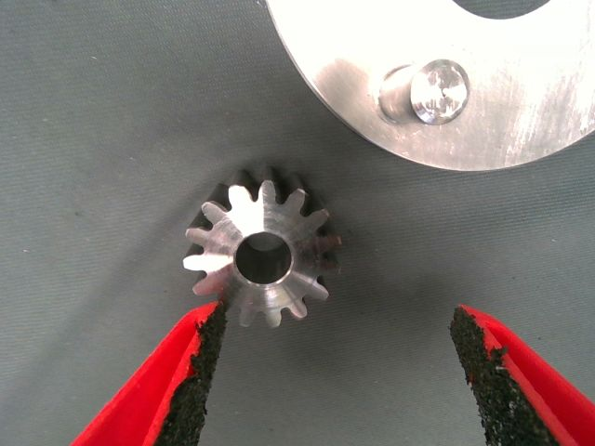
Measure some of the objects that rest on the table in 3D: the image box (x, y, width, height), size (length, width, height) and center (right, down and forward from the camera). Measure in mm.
1. silver metal gear: [183, 179, 157, 148], [41, 40, 16], [-11, 8, 107] mm

